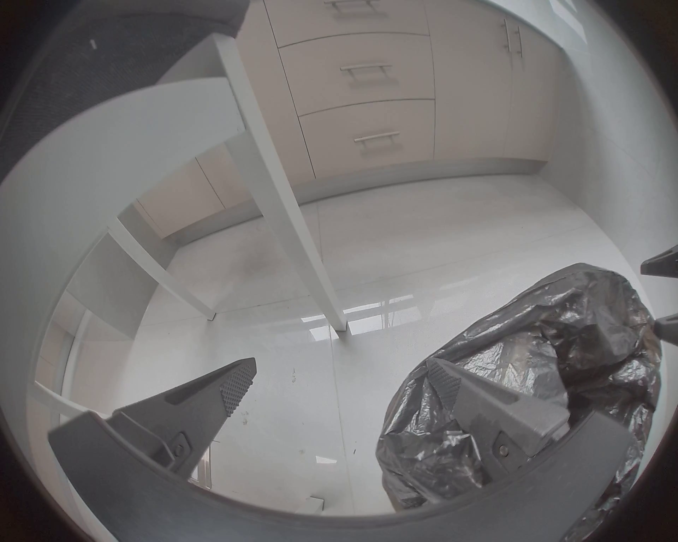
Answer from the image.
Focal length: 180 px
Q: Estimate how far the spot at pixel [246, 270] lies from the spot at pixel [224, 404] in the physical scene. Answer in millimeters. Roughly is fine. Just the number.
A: 540
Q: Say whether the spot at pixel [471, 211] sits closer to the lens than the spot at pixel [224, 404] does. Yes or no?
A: No.
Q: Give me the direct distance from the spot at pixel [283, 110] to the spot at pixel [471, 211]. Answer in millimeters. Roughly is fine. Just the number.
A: 682
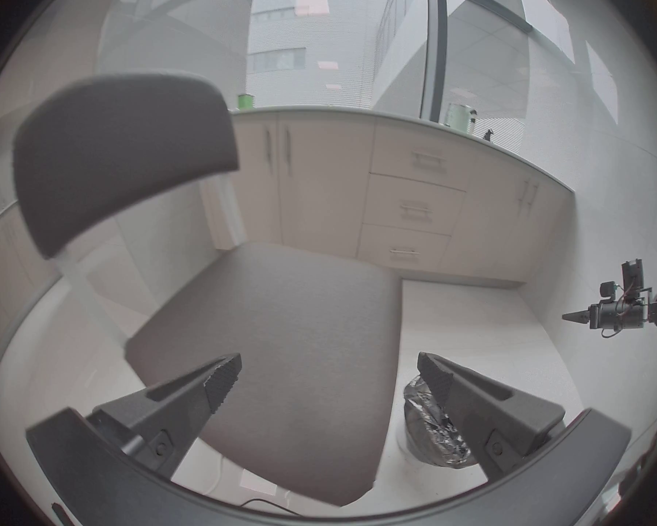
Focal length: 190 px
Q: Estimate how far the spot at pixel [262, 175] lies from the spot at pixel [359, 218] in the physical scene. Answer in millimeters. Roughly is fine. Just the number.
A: 490
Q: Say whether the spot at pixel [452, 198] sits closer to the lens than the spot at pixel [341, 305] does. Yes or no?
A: No.
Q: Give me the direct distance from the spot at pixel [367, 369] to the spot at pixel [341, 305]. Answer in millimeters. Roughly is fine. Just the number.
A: 119
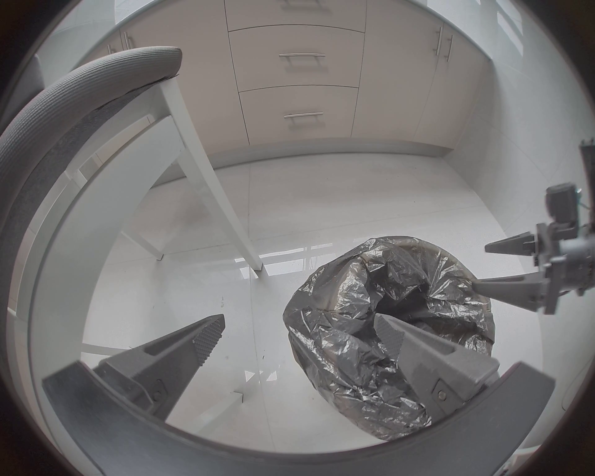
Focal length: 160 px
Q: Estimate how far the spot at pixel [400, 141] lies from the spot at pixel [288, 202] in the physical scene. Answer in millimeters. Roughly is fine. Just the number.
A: 738
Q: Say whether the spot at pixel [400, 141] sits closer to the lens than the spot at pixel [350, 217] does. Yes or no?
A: No.
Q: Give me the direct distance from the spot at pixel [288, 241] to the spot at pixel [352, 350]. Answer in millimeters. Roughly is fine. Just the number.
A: 382
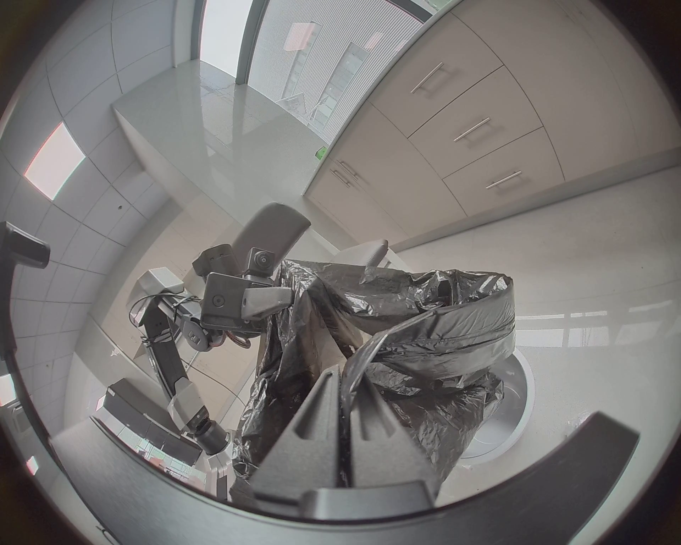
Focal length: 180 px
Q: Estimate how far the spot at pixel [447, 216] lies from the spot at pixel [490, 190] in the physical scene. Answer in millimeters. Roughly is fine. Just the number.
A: 246
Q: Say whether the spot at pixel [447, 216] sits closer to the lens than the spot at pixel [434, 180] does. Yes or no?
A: No.
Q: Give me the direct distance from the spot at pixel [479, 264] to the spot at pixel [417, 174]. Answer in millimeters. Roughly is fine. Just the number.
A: 469
